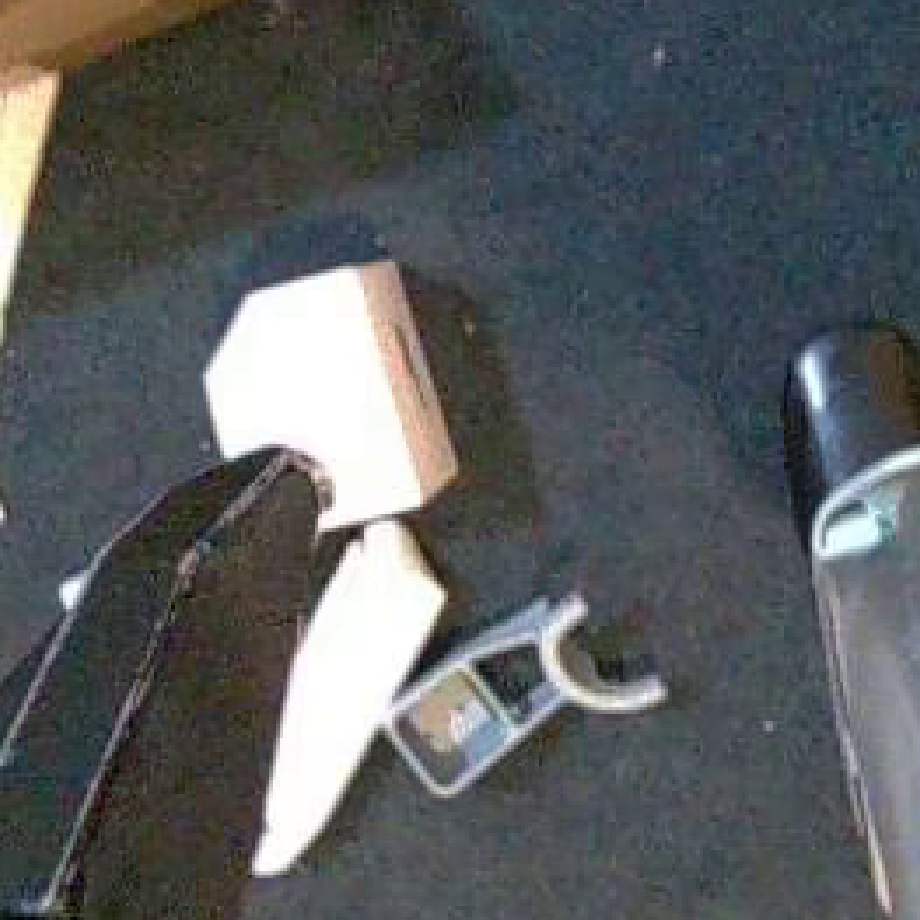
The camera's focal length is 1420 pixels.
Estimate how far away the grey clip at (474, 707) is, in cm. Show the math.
True span ≈ 9.6 cm
Edge pixels: (391, 744), (590, 657)
Span in pixels = √((590 - 391)² + (744 - 657)²) = 217 px
Distance from the camera = focal length · true span / span in pixels = 1420 · 9.6 / 217 = 62.8 cm
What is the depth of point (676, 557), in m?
0.647
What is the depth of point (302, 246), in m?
0.641
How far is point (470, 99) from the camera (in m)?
0.630
